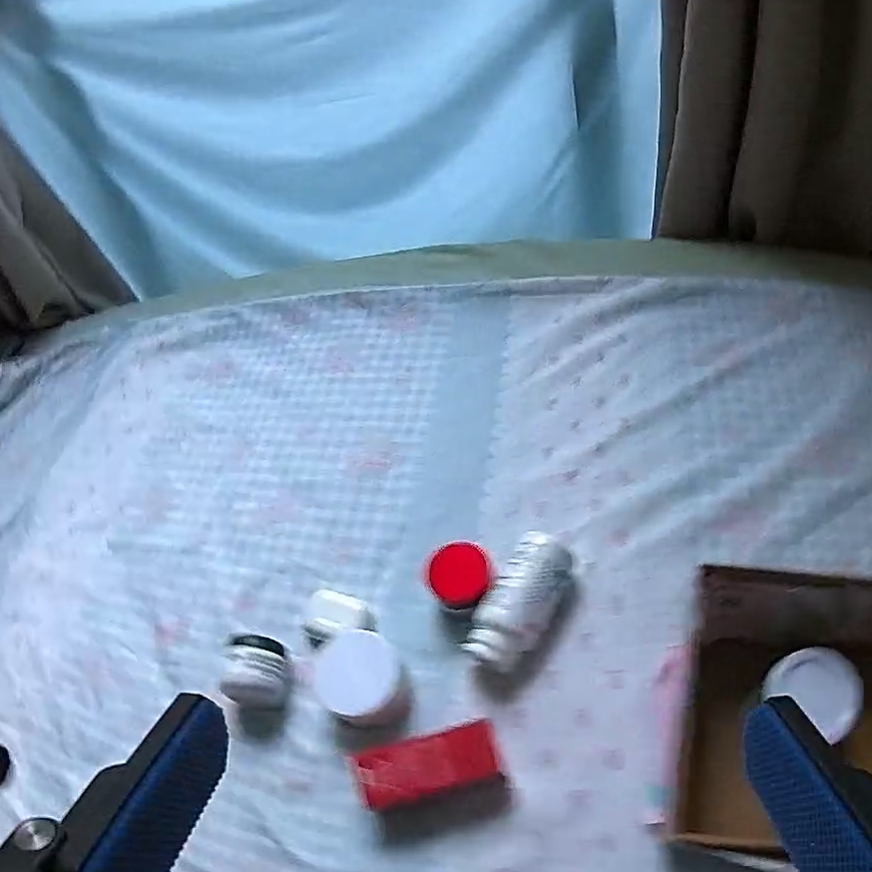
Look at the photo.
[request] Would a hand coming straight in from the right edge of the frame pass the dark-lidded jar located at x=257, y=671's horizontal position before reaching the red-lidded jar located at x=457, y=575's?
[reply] no
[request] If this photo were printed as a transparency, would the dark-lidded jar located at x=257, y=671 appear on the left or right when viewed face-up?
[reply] left
